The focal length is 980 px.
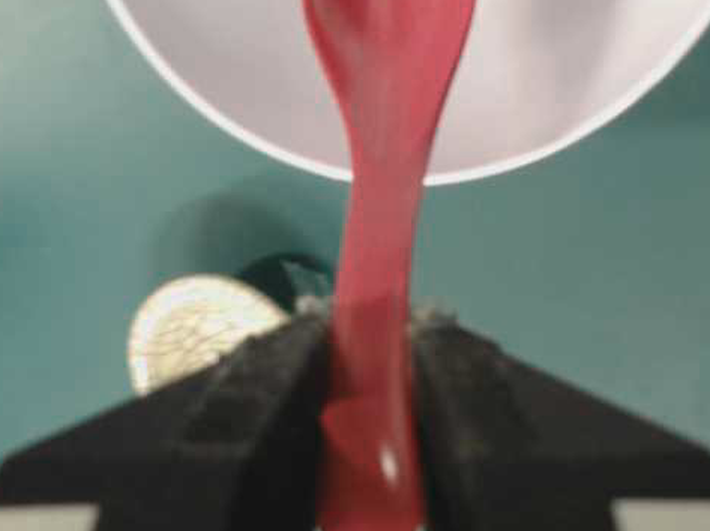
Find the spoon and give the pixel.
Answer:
(385,92)

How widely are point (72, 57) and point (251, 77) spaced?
0.333ft

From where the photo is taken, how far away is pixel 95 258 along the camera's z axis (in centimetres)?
33.7

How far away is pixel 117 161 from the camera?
0.320 m

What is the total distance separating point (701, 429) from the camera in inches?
11.38

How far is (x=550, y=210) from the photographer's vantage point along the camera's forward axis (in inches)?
11.02

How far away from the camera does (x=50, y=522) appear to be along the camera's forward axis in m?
0.076

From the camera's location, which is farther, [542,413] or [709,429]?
[709,429]

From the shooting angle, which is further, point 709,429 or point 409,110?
point 709,429

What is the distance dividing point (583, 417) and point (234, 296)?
19.7 cm

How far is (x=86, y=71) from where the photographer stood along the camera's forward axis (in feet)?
1.023

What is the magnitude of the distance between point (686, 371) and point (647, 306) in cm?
2.3

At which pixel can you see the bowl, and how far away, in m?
[583, 78], 0.217 m

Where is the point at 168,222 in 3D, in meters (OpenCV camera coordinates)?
(-0.061, -0.014, 0.322)

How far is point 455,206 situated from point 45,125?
0.456 ft

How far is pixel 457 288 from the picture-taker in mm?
297

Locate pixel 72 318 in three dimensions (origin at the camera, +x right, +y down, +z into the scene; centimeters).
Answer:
(-10.0, 1.9, 34.9)

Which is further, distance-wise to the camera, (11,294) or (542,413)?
(11,294)

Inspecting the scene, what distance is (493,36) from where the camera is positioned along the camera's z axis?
9.61 inches
